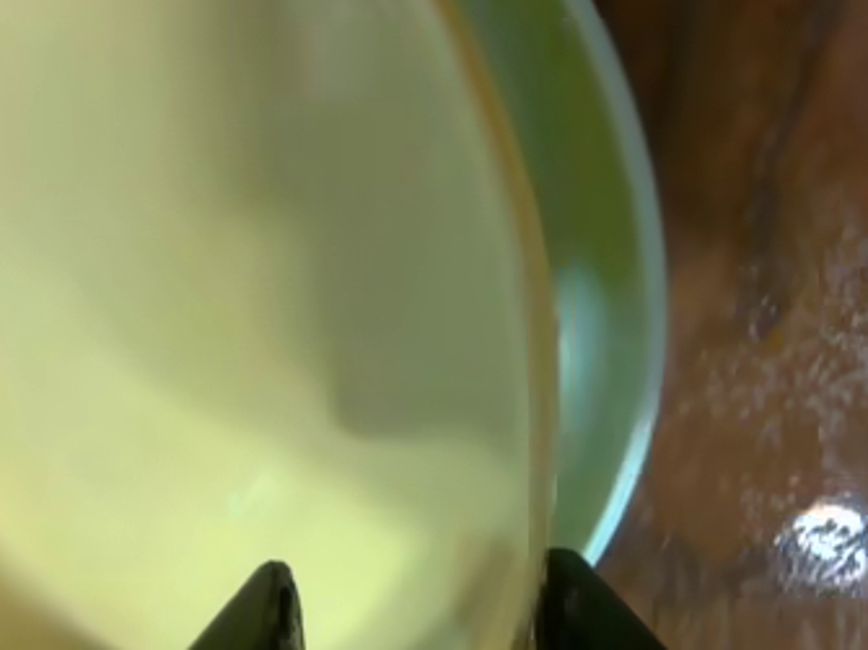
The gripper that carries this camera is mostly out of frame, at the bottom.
Teleop check — nudging the hand 7 cm forward, would it still be short of the mint plate at column 617, row 296?
A. Yes
B. No
B

In the wrist camera's image, what's the vertical gap between the mint plate at column 617, row 296 and the gripper's pointing direction?
2.0 cm up

left or right of the jaws: the mint plate at column 617, row 296
A. right
B. left
A

